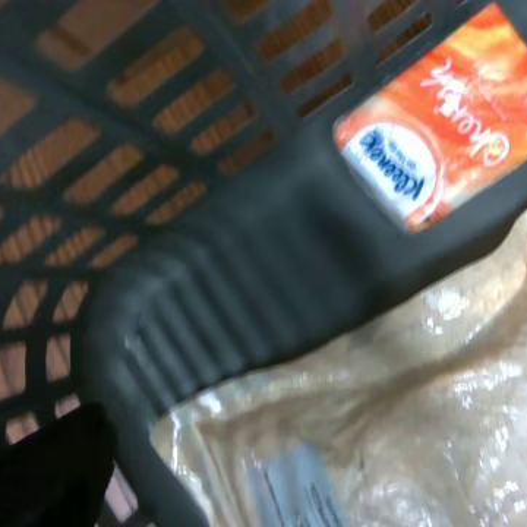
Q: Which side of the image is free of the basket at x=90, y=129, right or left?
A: right
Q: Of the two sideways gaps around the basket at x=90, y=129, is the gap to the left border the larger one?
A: no
